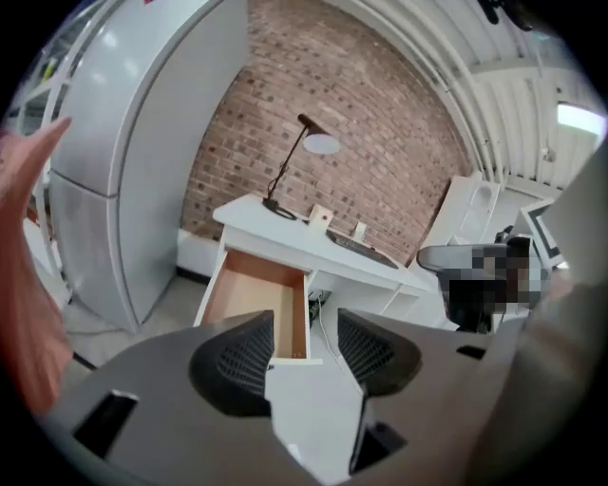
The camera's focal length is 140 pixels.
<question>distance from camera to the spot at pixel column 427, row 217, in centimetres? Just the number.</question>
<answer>126.0</answer>
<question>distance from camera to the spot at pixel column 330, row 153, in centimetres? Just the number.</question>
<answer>55.1</answer>
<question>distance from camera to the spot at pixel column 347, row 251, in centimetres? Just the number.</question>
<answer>53.7</answer>
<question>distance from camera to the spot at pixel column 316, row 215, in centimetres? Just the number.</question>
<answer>85.5</answer>
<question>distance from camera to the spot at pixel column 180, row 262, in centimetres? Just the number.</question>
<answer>79.4</answer>
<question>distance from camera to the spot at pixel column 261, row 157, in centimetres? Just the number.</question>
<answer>73.9</answer>
